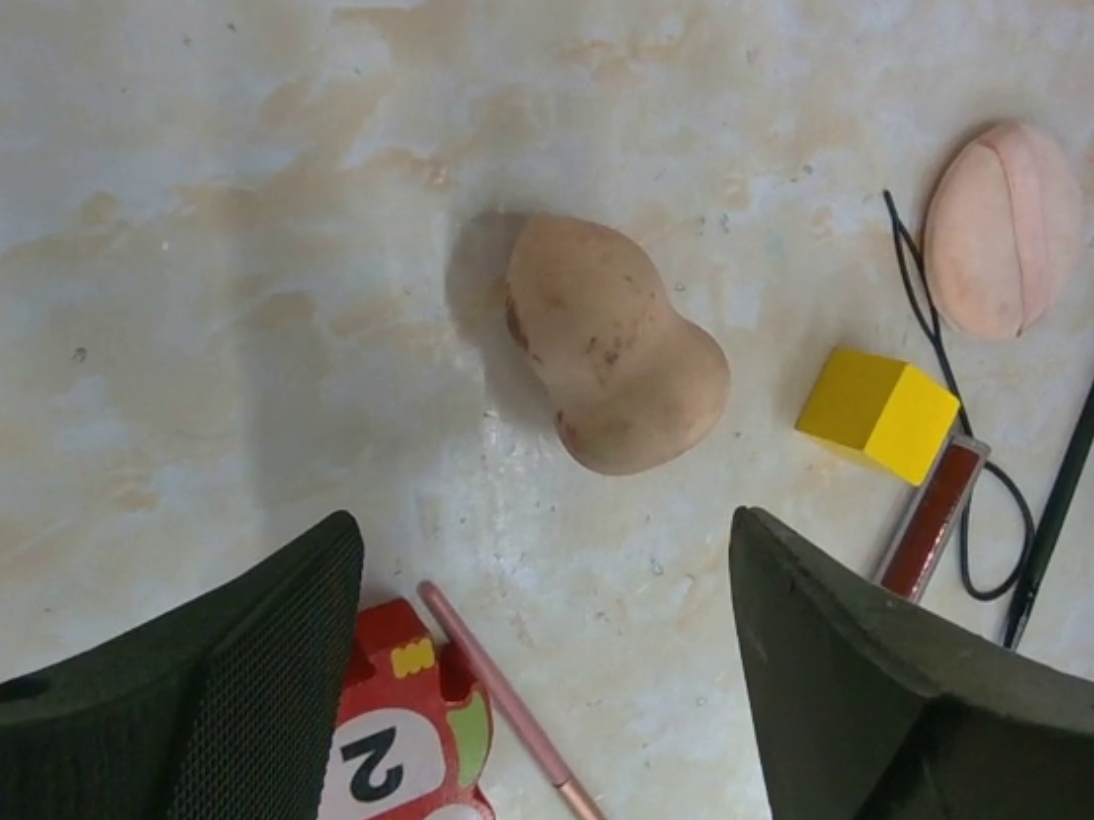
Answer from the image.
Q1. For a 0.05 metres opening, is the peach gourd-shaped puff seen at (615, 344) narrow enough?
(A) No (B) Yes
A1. B

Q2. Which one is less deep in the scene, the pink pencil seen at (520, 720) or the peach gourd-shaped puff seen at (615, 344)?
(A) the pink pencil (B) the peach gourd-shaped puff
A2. B

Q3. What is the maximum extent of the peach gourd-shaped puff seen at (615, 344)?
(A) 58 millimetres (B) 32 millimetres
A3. A

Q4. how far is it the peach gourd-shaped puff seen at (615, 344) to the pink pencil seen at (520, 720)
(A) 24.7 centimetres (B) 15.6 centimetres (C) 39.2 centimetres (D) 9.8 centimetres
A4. D

